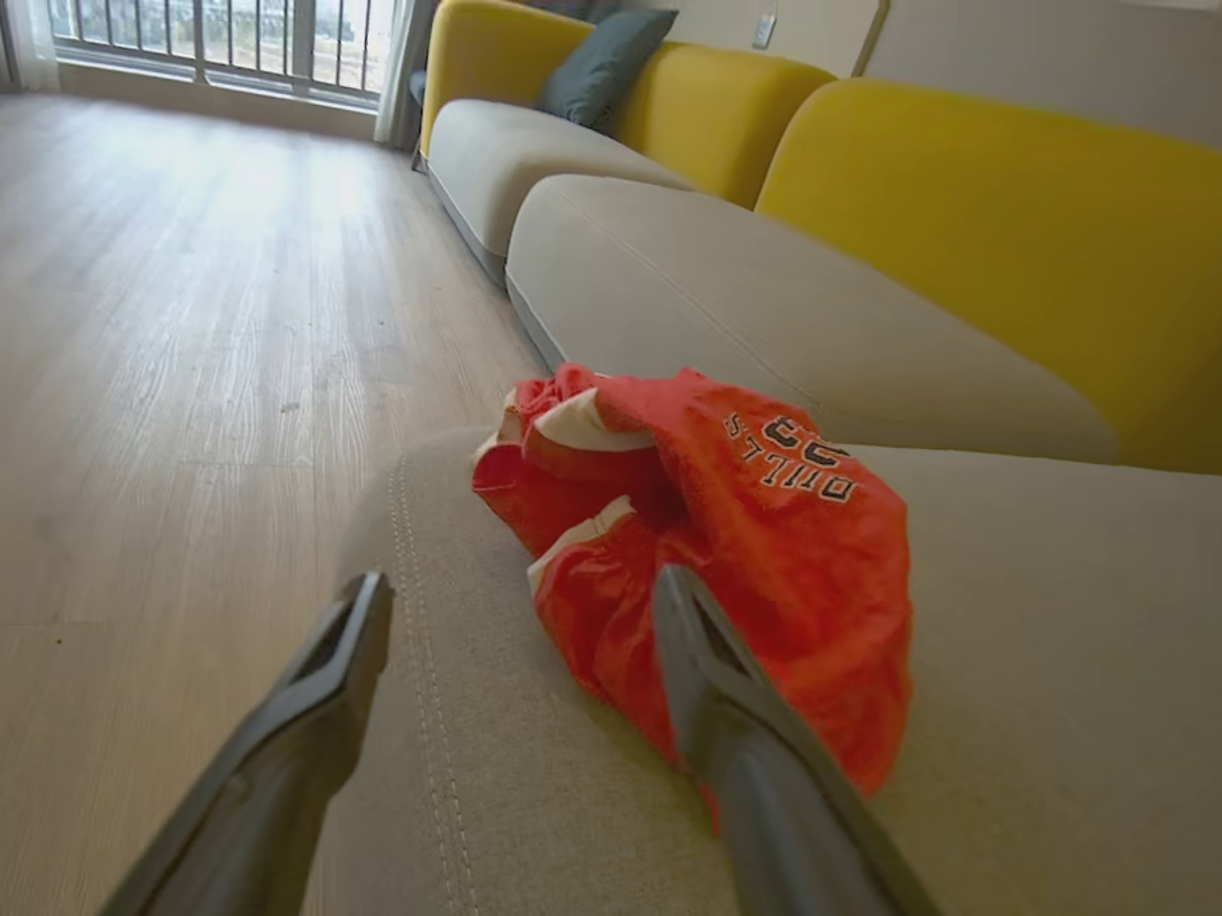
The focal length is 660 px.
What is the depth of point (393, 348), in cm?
134.1
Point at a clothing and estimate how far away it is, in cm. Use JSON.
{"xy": [735, 537], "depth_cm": 22.2}
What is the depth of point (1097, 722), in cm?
28.9
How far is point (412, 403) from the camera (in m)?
1.18
